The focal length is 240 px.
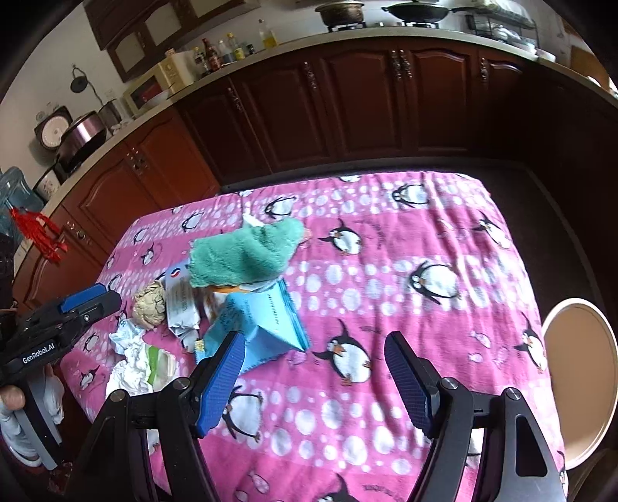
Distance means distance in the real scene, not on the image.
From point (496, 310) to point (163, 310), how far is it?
15.08 inches

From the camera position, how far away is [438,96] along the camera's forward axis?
766 mm

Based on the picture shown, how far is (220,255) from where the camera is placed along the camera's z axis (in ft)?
0.751

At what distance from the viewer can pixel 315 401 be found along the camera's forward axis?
180 millimetres

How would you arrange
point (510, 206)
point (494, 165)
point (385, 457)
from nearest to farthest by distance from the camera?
point (385, 457) < point (510, 206) < point (494, 165)

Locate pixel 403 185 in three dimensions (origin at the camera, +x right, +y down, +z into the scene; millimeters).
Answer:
(130, -126, 303)

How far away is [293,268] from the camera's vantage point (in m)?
0.273

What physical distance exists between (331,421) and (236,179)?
1.486m

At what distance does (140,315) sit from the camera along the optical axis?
0.255 m

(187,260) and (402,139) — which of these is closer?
(187,260)

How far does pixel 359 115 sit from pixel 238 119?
2.053 ft

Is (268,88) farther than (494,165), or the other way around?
(494,165)

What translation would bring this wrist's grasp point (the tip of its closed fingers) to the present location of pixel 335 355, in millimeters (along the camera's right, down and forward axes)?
(20, 34, 72)

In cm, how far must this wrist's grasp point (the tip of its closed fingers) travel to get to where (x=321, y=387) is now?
8.3

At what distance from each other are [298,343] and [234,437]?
0.107 m

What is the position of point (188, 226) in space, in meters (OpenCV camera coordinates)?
(-0.231, -0.091, 0.403)

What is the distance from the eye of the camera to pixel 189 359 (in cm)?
23.9

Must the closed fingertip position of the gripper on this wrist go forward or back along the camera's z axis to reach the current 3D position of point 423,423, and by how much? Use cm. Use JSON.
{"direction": "back", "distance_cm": 6.6}

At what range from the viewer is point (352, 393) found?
0.577 feet

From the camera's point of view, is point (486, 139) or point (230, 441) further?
point (486, 139)

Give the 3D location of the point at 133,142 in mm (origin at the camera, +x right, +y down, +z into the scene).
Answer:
(-820, -610, 749)

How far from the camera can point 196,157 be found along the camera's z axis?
1.182 m

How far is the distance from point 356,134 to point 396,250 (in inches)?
41.95

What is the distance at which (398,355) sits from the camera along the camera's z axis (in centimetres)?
9.6

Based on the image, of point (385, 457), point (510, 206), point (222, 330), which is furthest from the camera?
point (510, 206)

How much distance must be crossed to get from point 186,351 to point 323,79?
3.795ft

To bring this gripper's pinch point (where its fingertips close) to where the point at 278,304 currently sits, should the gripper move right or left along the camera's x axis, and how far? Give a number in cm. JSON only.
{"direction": "left", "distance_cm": 3.1}
